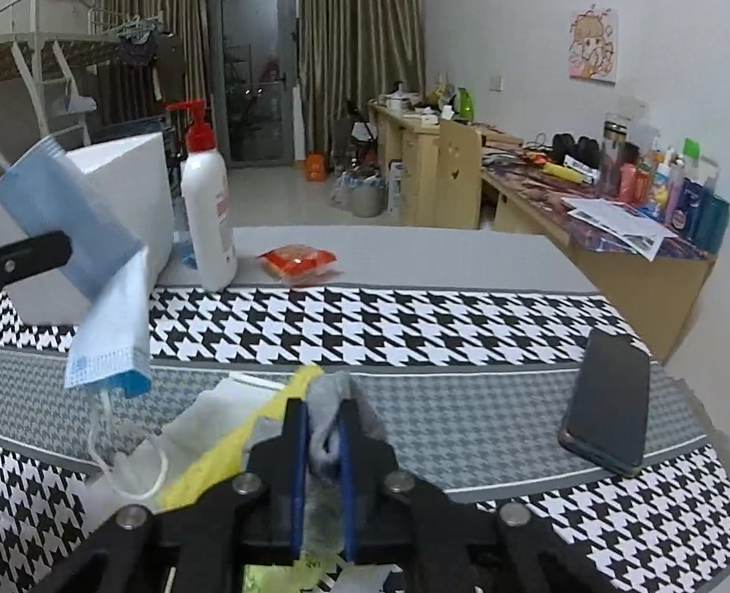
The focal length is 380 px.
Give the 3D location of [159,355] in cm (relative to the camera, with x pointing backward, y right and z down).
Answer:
(-29.2, -17.7, 5.1)

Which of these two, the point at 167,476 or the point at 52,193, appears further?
the point at 167,476

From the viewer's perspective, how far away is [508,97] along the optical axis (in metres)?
1.77

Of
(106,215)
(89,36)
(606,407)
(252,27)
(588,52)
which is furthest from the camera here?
(252,27)

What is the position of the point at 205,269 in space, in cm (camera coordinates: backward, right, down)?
(-36.4, -16.3, -2.9)

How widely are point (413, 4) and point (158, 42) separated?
236.3cm

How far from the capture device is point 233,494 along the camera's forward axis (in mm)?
66

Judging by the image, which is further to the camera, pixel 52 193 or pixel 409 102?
pixel 409 102

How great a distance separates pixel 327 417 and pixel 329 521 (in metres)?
0.04

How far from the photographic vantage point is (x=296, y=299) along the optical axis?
1.226 ft

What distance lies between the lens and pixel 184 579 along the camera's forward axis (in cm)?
4.2

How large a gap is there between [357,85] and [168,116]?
187.3 cm

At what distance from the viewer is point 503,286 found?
421mm

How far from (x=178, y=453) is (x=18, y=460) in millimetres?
142

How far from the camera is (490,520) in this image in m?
0.06

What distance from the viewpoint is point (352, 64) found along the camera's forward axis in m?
3.17

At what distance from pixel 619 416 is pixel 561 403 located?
53 mm

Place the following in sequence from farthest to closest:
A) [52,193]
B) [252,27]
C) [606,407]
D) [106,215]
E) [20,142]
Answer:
[252,27] → [20,142] → [606,407] → [106,215] → [52,193]

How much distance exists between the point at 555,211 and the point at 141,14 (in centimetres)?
410.6

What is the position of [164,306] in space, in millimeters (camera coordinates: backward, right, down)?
(-352, -206, 9)

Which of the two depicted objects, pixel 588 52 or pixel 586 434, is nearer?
pixel 586 434

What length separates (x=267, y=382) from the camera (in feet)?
0.91

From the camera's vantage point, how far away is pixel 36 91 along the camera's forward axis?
3.553 feet
